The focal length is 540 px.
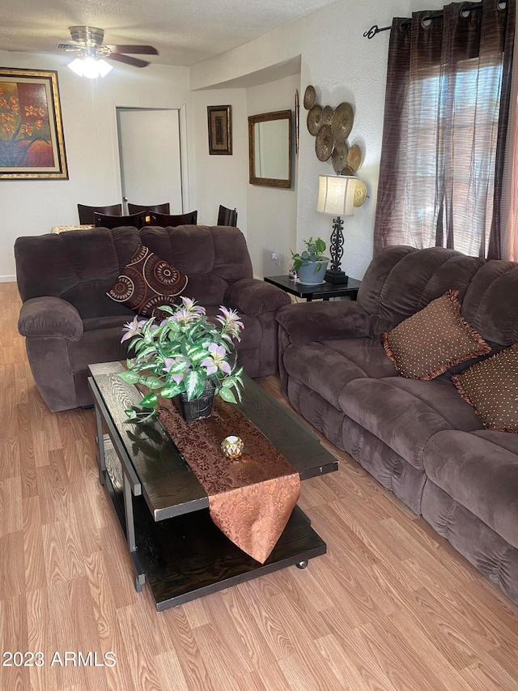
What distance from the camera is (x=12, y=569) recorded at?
1.94 metres

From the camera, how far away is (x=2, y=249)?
6.23 m

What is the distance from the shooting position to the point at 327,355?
9.23 ft

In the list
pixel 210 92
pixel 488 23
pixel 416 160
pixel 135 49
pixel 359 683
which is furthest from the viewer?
pixel 210 92

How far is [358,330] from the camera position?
10.3 ft

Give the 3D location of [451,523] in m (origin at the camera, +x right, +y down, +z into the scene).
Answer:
(0.70, 0.65, 1.97)

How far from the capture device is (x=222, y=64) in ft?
18.4

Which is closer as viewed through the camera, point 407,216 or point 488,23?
point 488,23

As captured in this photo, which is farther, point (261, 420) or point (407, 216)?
point (407, 216)

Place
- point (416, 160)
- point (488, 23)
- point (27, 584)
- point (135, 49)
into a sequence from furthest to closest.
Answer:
point (135, 49), point (416, 160), point (488, 23), point (27, 584)

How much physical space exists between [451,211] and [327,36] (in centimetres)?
183

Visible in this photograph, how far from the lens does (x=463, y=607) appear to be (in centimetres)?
179

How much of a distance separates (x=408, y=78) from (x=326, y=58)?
3.29 ft

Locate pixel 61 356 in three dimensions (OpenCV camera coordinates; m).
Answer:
(-1.10, 0.06, 2.99)

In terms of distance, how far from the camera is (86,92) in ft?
19.9

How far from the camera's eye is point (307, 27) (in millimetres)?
4121

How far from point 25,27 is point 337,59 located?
2.78m

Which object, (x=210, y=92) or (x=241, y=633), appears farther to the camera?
(x=210, y=92)

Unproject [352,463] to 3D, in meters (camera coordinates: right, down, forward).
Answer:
(0.45, 0.57, 2.62)

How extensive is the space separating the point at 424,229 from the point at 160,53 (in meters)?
3.92

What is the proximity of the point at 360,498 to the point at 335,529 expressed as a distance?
0.81ft

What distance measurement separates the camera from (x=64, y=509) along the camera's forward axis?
2.29m

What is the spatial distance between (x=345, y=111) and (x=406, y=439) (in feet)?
8.62
